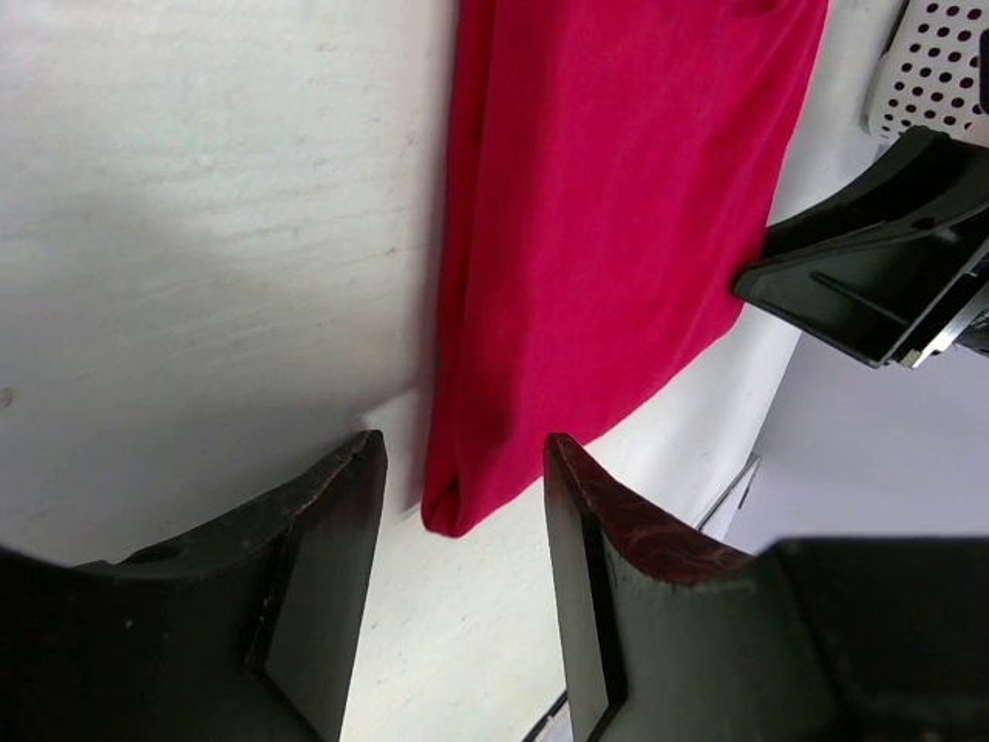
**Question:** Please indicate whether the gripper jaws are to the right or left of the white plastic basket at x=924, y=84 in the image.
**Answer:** Left

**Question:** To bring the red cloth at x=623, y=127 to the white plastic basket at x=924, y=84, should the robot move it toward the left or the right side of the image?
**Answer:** Right

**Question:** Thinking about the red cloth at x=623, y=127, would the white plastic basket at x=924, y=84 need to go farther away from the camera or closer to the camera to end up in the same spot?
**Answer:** Closer

